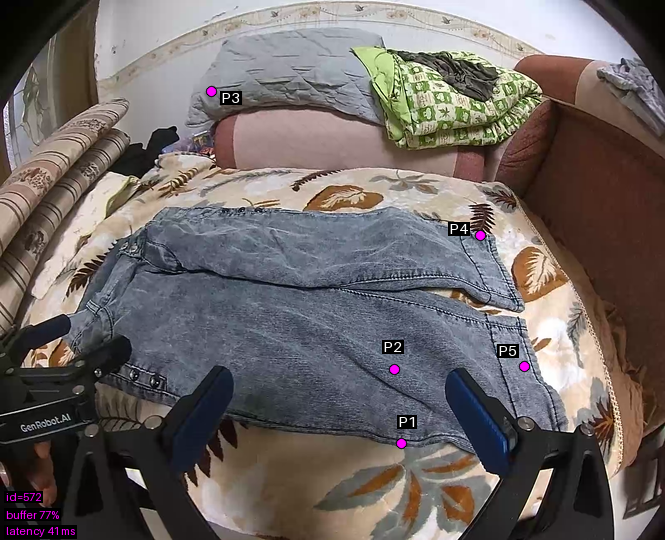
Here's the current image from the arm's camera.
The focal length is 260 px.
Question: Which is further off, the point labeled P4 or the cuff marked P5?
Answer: the point labeled P4

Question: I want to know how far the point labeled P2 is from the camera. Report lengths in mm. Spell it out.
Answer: two hundred twenty-one millimetres

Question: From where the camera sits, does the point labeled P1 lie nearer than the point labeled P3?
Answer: yes

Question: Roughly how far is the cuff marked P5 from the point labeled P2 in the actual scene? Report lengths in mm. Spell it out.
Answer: one hundred fifty-one millimetres

